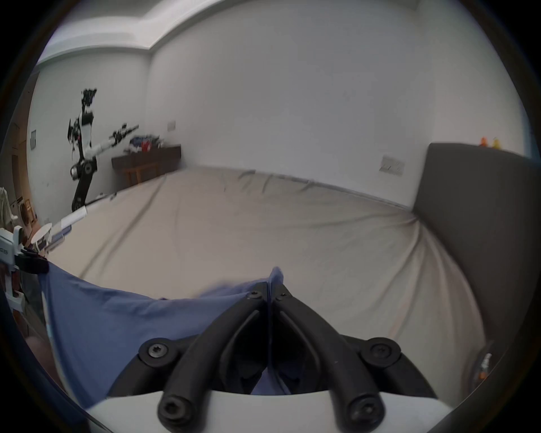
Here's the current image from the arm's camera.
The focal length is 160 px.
Does the gap between the lens and the point at (278, 190) exceed 2000mm?

Nope.

Pick the nearer of the point at (408, 212) and the point at (259, 115).

That's the point at (408, 212).

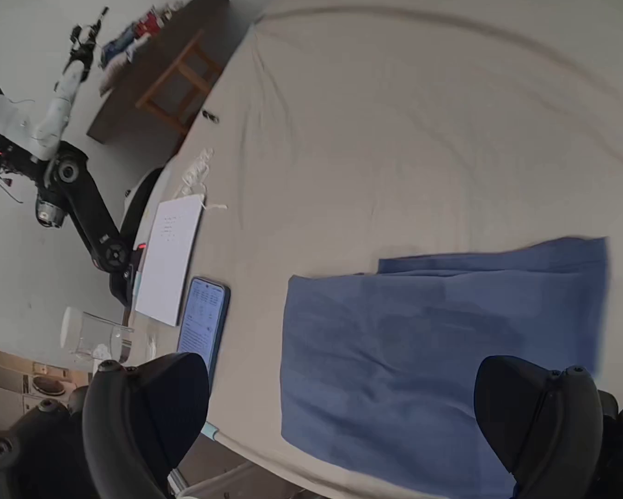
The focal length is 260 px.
Does the gap between the lens and the point at (558, 98) exceed 79mm?

Yep.

Pick the nearer of the point at (395, 341) and the point at (139, 325).

That's the point at (395, 341).

